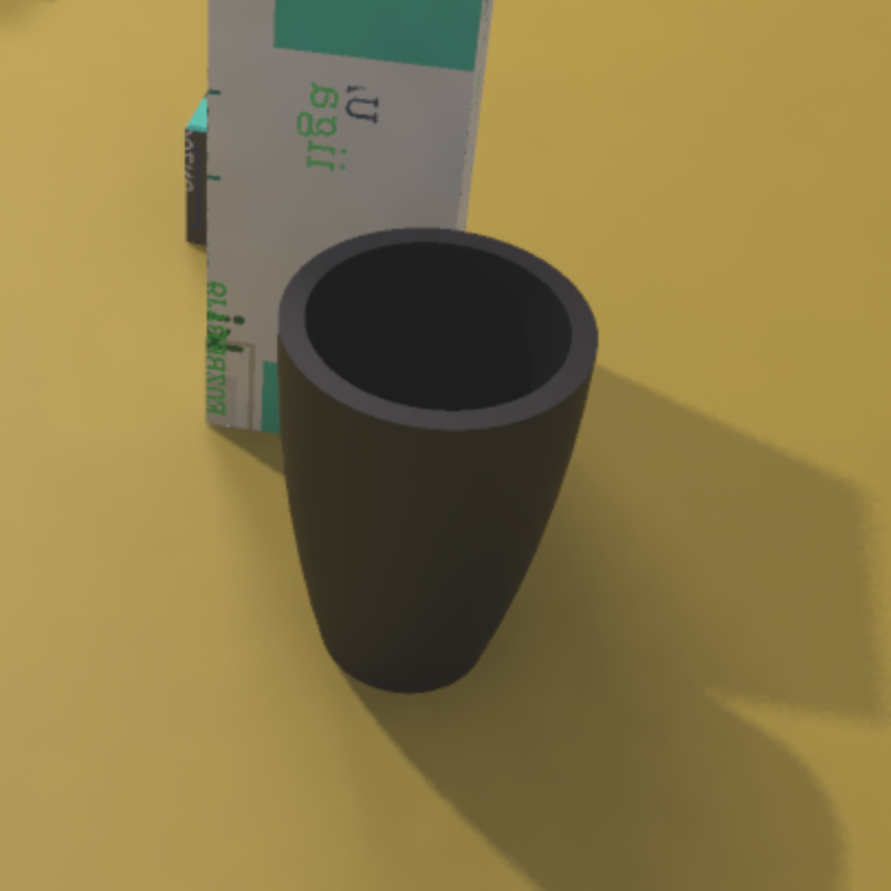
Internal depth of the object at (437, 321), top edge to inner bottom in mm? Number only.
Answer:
74
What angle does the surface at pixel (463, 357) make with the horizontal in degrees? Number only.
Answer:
85
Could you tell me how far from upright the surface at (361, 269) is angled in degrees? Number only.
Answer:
1
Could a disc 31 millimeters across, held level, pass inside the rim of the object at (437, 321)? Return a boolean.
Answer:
true
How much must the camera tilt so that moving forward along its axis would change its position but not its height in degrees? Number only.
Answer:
43
